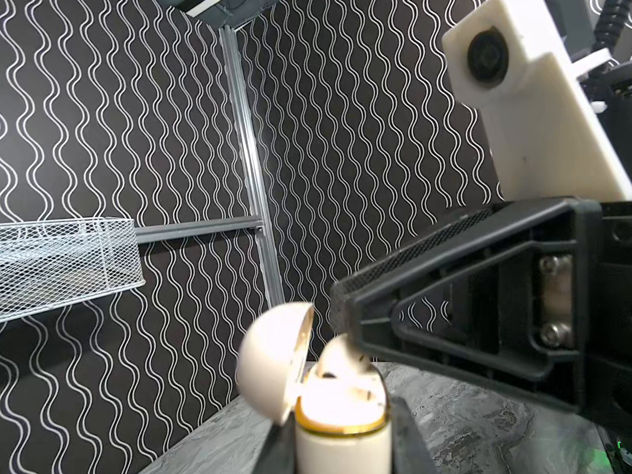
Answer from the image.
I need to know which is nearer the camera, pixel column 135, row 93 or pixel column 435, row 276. pixel column 435, row 276
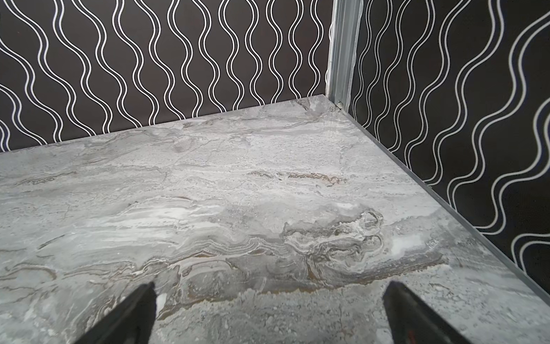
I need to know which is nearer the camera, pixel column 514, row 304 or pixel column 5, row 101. pixel column 514, row 304
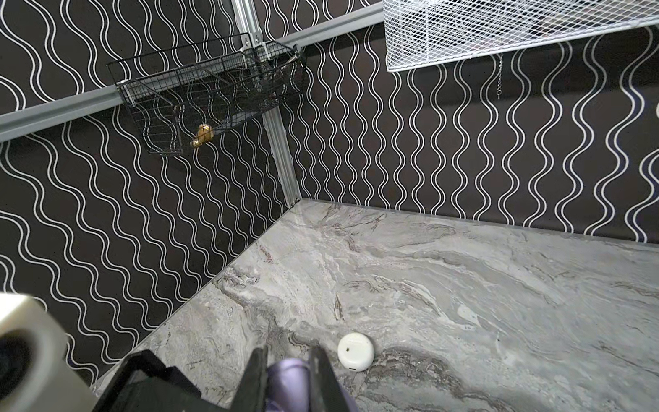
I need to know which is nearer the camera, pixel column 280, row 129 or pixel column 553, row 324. pixel column 553, row 324
